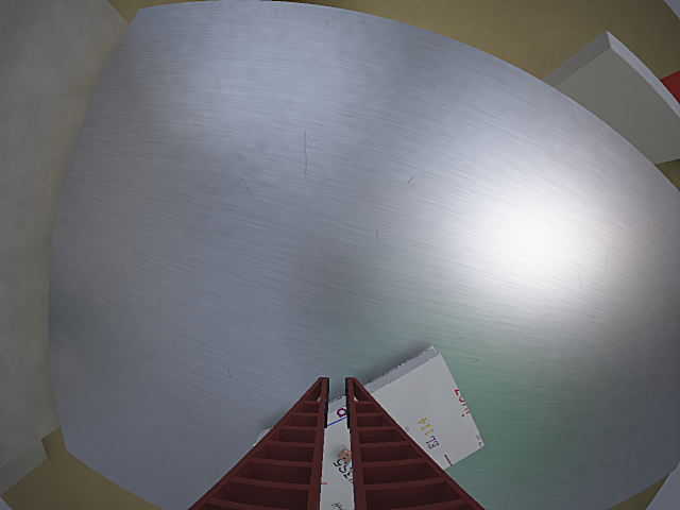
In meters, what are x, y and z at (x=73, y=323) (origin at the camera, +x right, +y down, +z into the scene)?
(-0.331, 0.085, 0.252)

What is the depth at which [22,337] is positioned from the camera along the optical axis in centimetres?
24.0

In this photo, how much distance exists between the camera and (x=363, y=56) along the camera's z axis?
0.252 m

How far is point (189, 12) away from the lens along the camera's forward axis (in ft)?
0.801

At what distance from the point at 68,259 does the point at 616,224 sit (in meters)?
0.696

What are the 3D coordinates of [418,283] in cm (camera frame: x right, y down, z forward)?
(7.1, 2.5, 25.9)

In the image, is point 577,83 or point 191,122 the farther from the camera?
point 577,83

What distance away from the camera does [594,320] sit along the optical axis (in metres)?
0.266

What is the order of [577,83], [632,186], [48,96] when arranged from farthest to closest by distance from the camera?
[577,83] → [632,186] → [48,96]

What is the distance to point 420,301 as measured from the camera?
0.260 meters

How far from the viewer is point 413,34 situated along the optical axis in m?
0.252

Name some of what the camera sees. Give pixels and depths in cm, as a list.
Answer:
- book (415, 409): 24.0 cm

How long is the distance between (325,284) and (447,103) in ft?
0.705

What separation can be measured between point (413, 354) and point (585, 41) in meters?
2.006

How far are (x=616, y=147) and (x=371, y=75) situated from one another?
35.7cm

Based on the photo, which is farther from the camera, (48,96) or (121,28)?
(121,28)

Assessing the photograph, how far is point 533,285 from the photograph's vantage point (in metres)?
0.262

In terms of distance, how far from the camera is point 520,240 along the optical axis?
0.260m
